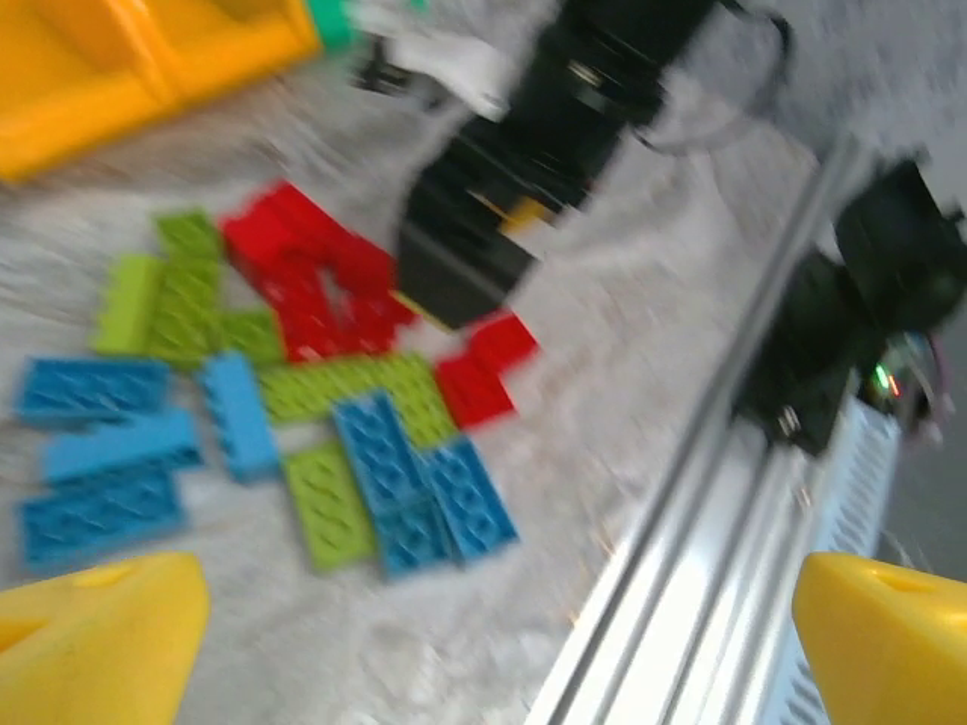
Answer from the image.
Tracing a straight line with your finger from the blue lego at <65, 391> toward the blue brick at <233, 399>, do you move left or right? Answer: Right
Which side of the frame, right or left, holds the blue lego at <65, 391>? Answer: Left
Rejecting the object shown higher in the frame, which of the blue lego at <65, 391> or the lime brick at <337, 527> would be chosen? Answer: The lime brick
